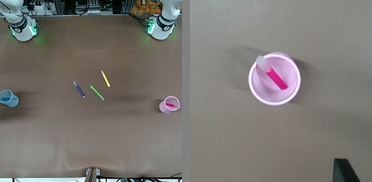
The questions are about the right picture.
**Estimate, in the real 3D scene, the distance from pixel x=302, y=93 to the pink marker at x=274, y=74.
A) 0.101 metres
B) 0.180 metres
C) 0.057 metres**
A

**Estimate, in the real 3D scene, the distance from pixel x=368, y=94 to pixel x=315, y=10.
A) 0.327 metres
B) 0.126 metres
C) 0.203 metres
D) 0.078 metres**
C

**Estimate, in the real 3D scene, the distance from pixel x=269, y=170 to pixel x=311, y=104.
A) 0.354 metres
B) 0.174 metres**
B

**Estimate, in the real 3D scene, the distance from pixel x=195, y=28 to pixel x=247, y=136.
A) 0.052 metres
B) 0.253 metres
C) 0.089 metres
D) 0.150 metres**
B

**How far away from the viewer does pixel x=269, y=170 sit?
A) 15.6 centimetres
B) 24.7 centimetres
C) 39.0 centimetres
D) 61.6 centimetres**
D

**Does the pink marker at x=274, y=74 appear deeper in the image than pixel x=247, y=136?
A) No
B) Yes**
A

